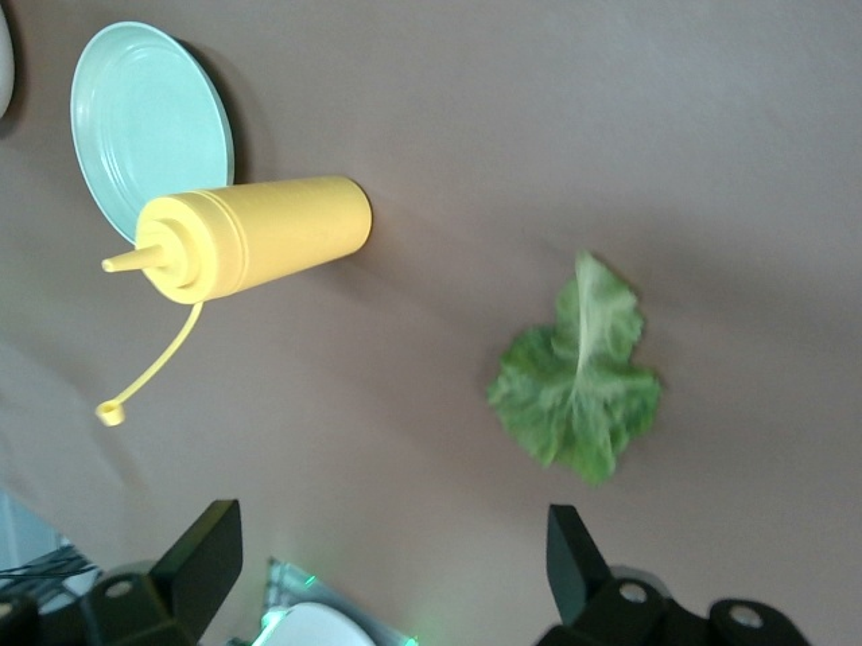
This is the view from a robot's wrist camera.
What's the camera's distance to the green lettuce leaf at column 567, row 393? 37 cm
Which side would I find the green lettuce leaf at column 567, row 393 on relative to my fingers, left or right? right
